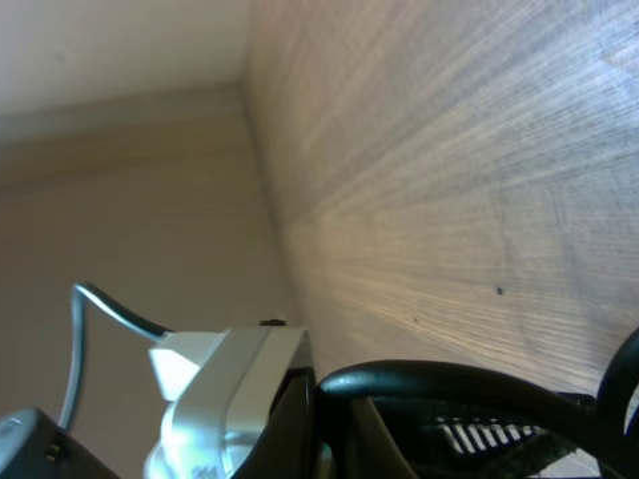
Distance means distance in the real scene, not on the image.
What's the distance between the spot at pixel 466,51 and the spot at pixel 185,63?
around 58.3 cm
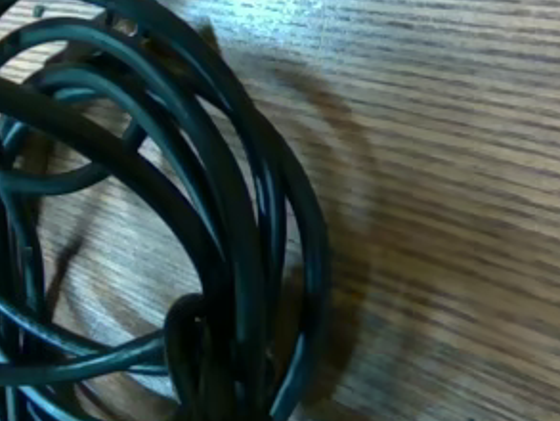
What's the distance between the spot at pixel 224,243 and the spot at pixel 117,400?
around 8.6 cm
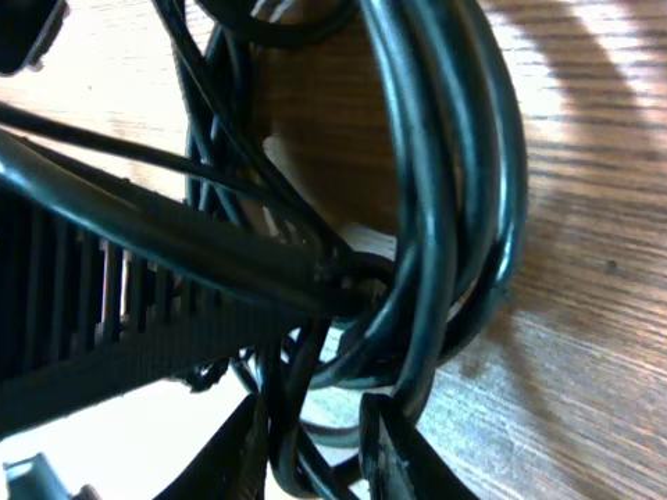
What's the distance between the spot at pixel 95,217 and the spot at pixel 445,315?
around 6.5 cm
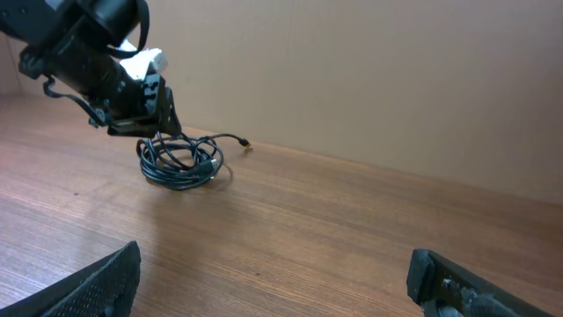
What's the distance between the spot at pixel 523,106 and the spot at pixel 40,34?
around 69.4 cm
